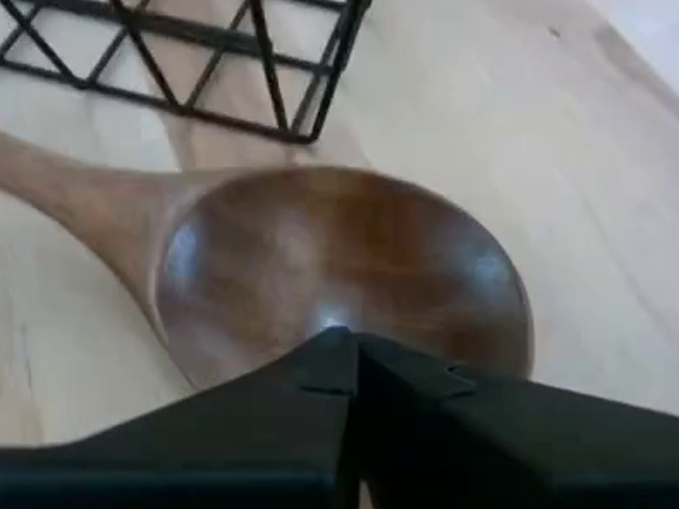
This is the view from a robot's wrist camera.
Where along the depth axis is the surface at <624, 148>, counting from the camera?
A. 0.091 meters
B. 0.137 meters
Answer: B.
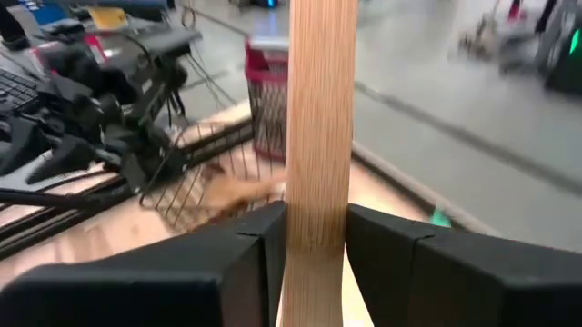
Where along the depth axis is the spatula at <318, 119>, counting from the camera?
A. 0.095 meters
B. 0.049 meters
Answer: A.
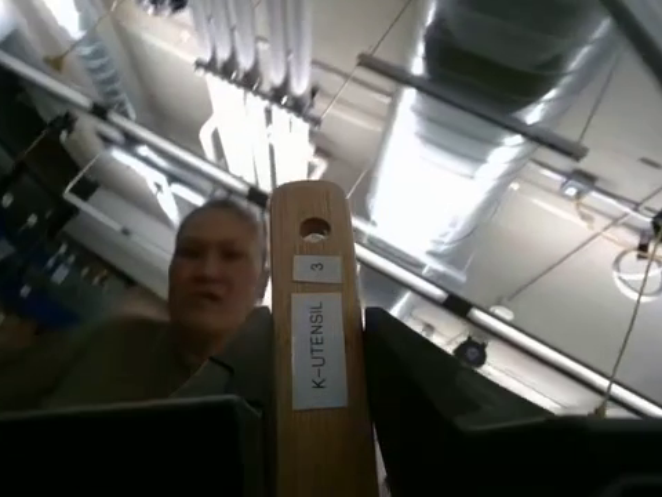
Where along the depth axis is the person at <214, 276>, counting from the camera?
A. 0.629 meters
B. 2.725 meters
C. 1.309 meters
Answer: A.
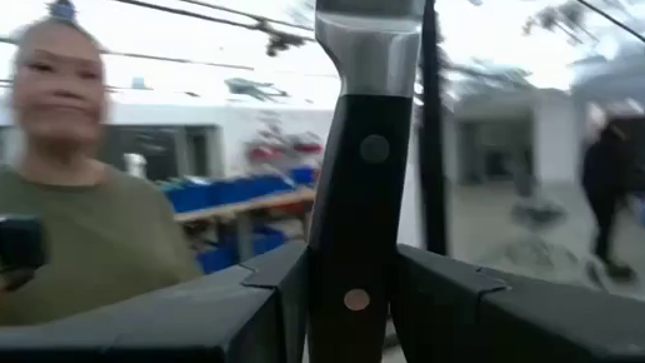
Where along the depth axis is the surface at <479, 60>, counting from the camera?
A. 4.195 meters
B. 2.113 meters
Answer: A.
